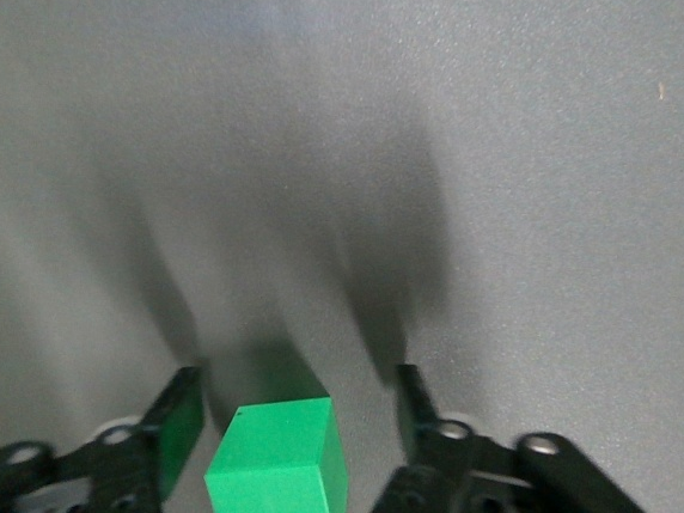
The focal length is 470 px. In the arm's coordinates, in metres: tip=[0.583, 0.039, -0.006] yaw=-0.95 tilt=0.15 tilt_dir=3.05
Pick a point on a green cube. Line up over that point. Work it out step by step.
Green cube: pixel (279, 459)
Where the gripper would land: (299, 406)
Offset right in the image: about 0.000 m
Offset up in the image: about 0.003 m
Image right, in the arm's axes = (cos(yaw), sin(yaw)) = (cos(-0.95), sin(-0.95)) = (0.582, -0.813)
Image up, in the arm's axes = (-sin(yaw), cos(yaw)) = (0.813, 0.582)
Move = offset right * image right + offset up * image up = 0.000 * (0.582, -0.813) + 0.003 * (0.813, 0.582) = (0.002, 0.002) m
Goal = tip + move = (0.583, 0.039) + (0.002, 0.002) = (0.585, 0.041) m
Length of the move = sqrt(0.002^2 + 0.002^2) = 0.003 m
Lined up to begin with (within 0.02 m)? 0.003 < 0.02, so yes
